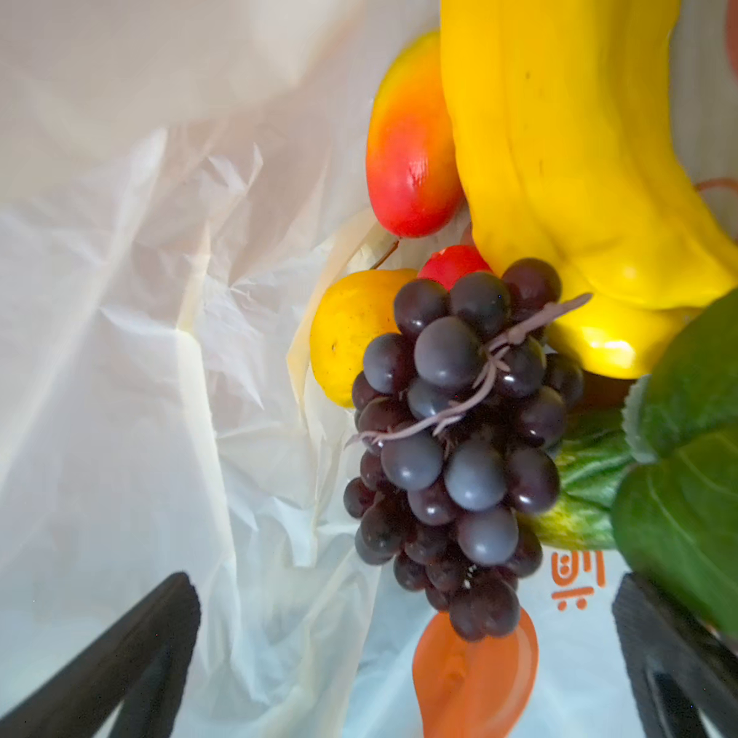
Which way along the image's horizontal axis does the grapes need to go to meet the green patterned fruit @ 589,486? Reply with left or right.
right
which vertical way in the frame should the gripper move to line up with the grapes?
up
